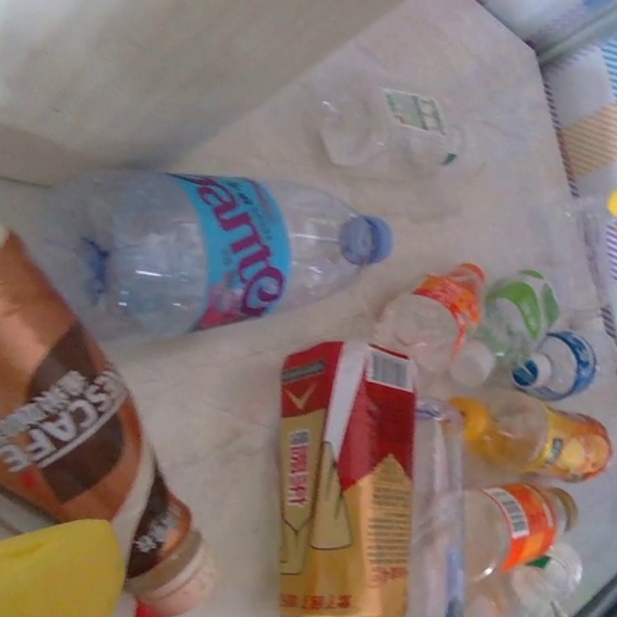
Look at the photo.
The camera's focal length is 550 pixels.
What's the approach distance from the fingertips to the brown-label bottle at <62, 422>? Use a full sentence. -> The forward distance from the fingertips along the approach axis to the brown-label bottle at <62, 422> is 8.3 cm.
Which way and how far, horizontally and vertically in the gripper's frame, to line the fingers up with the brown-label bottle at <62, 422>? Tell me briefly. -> Move the gripper 10.9 cm left and 3.2 cm down.
